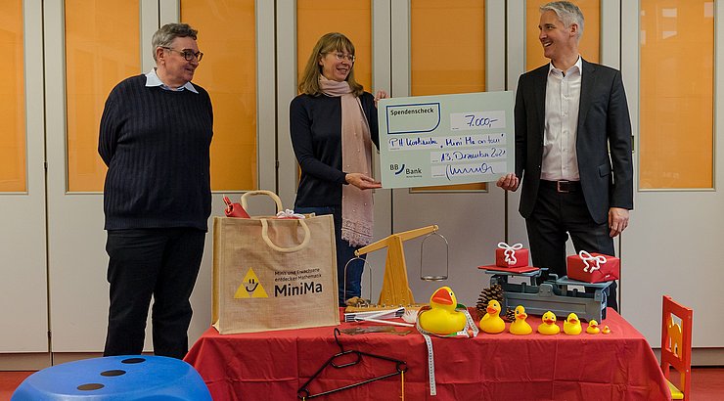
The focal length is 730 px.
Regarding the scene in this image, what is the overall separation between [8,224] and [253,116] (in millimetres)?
1384

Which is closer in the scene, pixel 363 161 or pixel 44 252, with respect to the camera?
pixel 363 161

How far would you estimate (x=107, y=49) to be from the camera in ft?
12.5

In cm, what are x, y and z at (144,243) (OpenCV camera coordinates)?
(-82, 16, 275)

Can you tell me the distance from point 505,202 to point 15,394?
261 cm

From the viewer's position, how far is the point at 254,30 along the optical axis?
3814 mm

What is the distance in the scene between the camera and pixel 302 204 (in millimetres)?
3242

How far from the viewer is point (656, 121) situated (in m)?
3.79

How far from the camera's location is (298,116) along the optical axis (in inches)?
127

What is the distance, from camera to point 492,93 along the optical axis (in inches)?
111

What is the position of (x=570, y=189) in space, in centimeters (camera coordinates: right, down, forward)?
(84, -5, 294)

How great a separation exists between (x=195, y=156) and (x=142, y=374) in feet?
3.89

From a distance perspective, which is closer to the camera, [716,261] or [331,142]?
[331,142]

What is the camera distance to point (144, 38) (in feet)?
12.5

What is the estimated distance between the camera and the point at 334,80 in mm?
3223

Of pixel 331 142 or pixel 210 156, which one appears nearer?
pixel 331 142

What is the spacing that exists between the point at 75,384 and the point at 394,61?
247cm

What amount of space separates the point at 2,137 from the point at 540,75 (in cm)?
273

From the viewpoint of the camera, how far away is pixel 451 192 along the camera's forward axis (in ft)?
12.5

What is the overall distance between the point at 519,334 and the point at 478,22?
2.14m

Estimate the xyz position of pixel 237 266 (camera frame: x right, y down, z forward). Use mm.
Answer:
(-377, 199, 2203)
